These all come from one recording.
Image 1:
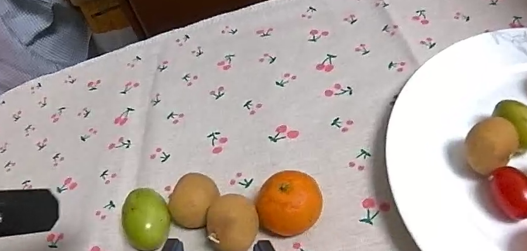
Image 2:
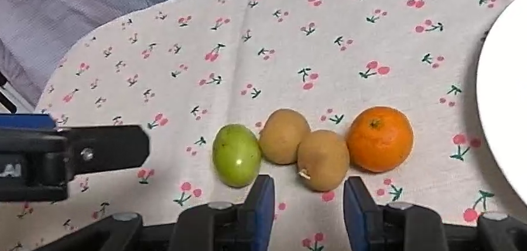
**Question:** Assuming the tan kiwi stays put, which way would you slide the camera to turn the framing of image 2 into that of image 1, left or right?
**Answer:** Right

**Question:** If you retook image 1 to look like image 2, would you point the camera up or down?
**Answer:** Down

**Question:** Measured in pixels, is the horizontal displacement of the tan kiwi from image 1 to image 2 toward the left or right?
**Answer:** Right

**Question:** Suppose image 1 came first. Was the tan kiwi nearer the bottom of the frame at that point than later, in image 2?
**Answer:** Yes

